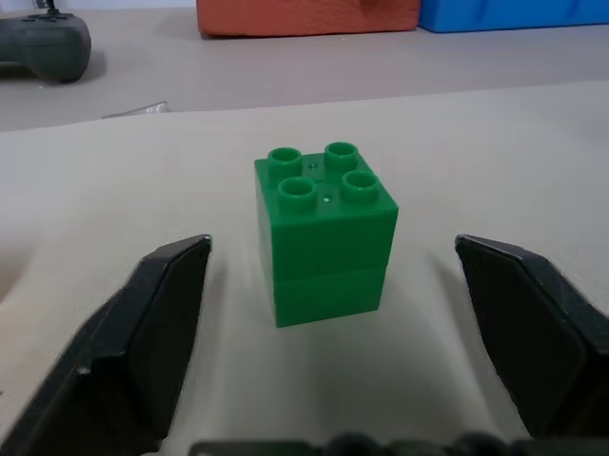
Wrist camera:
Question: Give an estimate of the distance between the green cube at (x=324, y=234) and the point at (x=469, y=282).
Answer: Just about 4.0cm.

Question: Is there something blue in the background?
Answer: Yes, there is a blue object at the top right.

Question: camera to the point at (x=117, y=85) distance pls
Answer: 27.3cm, roughly.

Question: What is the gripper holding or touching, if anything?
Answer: The gripper isn't holding or touching anything.

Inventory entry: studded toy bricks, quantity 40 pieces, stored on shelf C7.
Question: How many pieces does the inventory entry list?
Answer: The entry lists 40 pieces.

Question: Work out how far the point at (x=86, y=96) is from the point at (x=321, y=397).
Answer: It's about 26.2cm.

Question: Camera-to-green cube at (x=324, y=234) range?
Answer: Somewhere near 8.9cm.

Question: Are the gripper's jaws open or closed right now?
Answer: The gripper is open.

